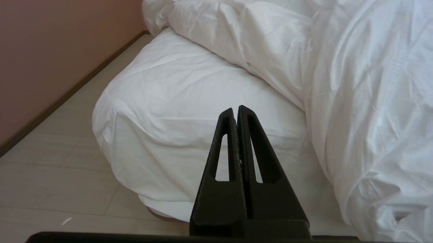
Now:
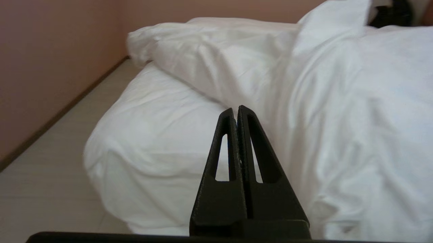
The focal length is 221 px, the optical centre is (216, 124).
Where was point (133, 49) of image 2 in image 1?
[148, 13]
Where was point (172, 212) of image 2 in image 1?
[185, 185]
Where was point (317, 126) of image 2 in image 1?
[371, 85]
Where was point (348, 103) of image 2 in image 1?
[414, 58]
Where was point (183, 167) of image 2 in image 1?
[199, 136]
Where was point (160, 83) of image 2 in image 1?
[176, 47]
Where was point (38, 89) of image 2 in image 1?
[54, 60]
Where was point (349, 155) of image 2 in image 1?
[414, 122]
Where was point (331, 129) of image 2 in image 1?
[389, 90]
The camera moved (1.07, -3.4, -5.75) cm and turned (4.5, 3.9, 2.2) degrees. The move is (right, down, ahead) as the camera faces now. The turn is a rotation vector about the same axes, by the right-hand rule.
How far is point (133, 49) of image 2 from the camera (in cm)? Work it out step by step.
In image 1: (148, 13)
Lens distortion: small
With the camera's turn undone = (148, 13) rotated by (-4.5, -3.9, -2.2) degrees = (130, 35)
Disparity in y = 35 - 49 = -14 px
Pixels from centre = 35 - 124 = -89 px
Depth = (focal length * move down - pixels from centre * move ahead) / disparity = (221 * (-3.4) - (-89) * (-5.75)) / (-14) = (-751.4 - 511.75) / (-14) = -1263.15 / (-14) = 90.2 cm
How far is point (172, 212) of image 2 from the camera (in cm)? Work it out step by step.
In image 1: (185, 185)
Lens distortion: small
With the camera's turn undone = (185, 185) rotated by (-4.5, -3.9, -2.2) degrees = (171, 206)
Disparity in y = 206 - 212 = -6 px, too small to triangulate
Depth by eye ~ 50.3 cm
